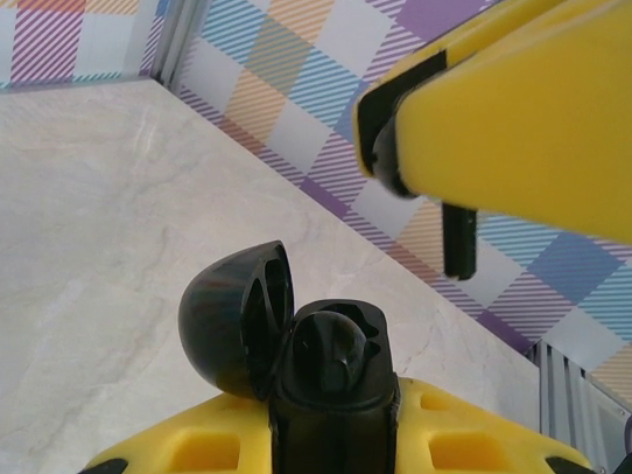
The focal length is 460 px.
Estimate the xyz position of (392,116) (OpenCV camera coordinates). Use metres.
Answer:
(0.014, -0.022, 0.085)

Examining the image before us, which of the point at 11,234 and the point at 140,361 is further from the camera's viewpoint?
the point at 11,234

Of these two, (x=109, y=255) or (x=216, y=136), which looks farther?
(x=216, y=136)

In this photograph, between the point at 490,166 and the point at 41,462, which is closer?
the point at 490,166

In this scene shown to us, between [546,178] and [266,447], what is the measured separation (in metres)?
0.054

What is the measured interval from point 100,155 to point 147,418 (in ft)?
1.029

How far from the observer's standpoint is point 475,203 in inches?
2.62

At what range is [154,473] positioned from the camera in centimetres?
5.8

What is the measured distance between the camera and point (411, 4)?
59.4 cm

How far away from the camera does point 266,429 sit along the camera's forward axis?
2.68 inches

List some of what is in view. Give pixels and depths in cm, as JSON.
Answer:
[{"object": "black stemmed earbud", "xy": [460, 242], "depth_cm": 8.1}, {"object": "round glossy black charging case", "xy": [332, 364], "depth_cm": 7.0}]

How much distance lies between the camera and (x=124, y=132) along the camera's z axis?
570mm

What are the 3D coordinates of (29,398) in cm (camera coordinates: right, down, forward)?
(-18.4, 10.4, 29.8)

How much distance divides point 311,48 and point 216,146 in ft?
0.662

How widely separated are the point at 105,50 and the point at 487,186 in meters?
0.715

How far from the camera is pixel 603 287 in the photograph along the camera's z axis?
61.7cm

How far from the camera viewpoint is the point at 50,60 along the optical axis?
1.914 ft

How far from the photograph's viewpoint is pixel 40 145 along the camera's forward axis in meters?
0.481
